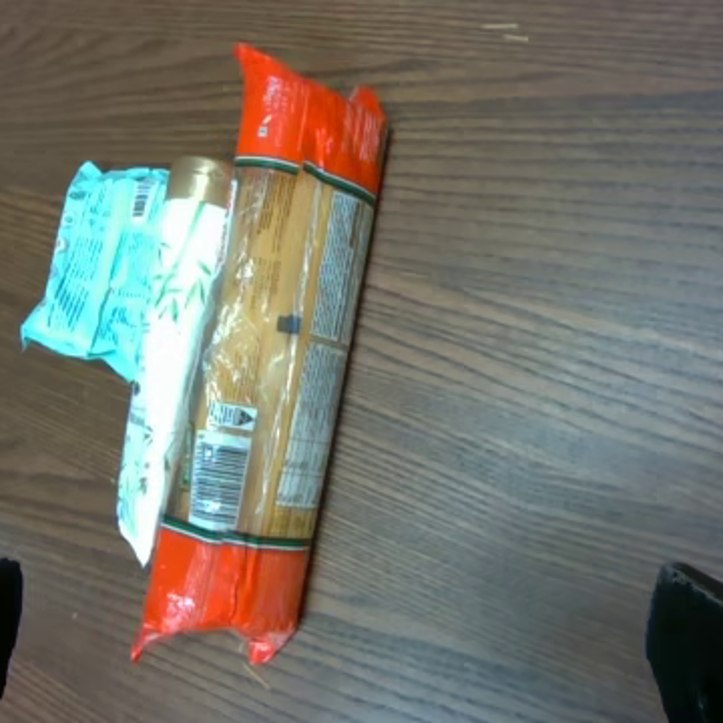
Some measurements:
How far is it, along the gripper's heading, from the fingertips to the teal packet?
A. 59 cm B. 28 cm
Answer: B. 28 cm
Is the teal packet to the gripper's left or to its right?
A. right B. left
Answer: B. left
